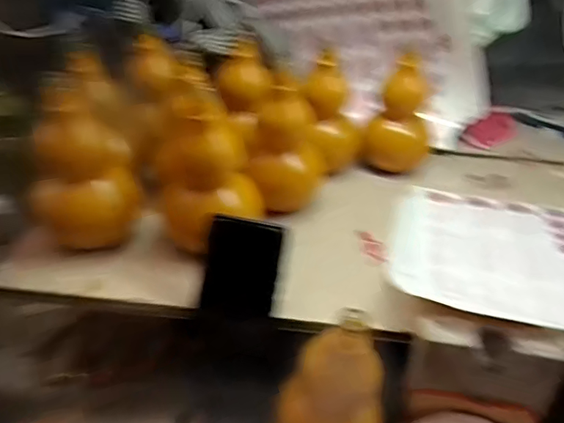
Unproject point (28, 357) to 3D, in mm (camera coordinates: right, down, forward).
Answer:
(-287, 166, 572)

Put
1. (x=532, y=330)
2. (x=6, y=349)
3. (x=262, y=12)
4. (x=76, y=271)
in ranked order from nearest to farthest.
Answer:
(x=532, y=330), (x=76, y=271), (x=6, y=349), (x=262, y=12)

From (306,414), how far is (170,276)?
187 mm

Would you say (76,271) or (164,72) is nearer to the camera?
(76,271)

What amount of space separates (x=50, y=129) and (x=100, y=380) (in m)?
0.27

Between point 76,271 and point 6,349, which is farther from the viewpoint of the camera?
point 6,349

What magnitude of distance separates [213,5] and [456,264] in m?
0.55

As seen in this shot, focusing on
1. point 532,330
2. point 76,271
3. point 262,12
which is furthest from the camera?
point 262,12

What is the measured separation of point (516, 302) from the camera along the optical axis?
1.552 feet

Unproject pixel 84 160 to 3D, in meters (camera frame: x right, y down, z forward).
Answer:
(-0.197, -0.051, 0.503)

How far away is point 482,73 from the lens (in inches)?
26.71

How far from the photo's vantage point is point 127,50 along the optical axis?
0.67 metres

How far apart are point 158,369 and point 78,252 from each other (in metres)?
0.15

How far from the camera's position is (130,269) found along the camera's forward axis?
50.6 centimetres

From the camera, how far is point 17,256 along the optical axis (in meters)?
0.50

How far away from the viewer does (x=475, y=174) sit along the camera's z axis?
69.7 cm

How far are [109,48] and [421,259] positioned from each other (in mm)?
495

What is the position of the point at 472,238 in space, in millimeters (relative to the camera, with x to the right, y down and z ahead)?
(225, 32, 554)

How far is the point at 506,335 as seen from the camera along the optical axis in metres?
0.40

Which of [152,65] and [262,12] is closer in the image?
[152,65]

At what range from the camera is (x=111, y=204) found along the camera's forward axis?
51.5 cm

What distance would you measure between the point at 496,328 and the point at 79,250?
0.42m

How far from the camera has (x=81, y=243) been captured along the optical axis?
0.51m
